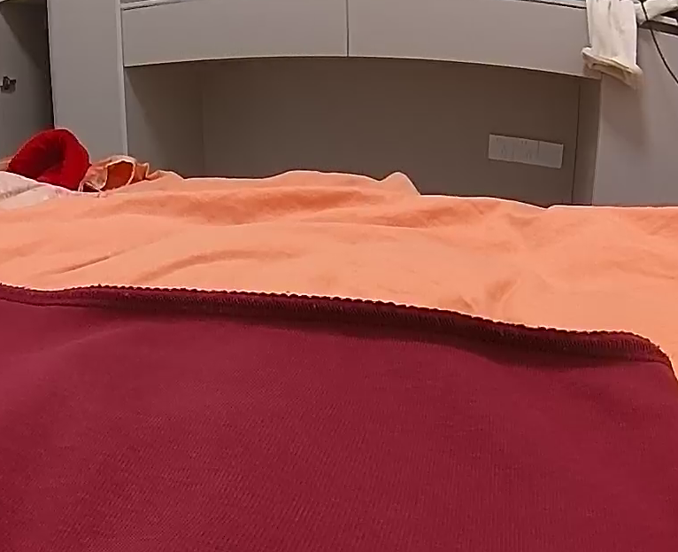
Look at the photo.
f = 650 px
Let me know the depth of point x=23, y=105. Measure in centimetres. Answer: 213.9 cm
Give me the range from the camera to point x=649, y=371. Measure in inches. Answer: 9.6 in
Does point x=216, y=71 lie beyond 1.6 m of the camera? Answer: yep
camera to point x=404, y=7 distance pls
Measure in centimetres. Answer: 165.7 cm
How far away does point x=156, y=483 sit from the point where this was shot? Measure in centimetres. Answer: 17.2 cm
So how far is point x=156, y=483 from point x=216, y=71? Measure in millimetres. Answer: 2354 mm
